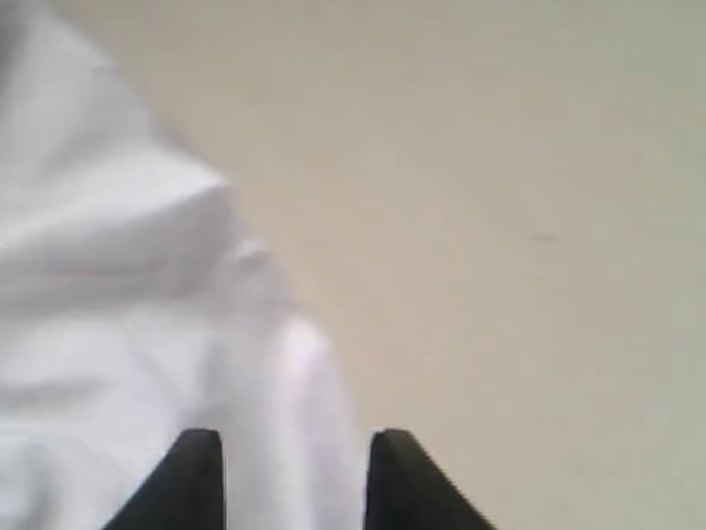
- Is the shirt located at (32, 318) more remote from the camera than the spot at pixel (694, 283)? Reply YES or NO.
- NO
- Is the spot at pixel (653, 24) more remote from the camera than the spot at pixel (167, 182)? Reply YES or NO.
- YES
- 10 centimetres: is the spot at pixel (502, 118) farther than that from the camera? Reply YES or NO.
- YES
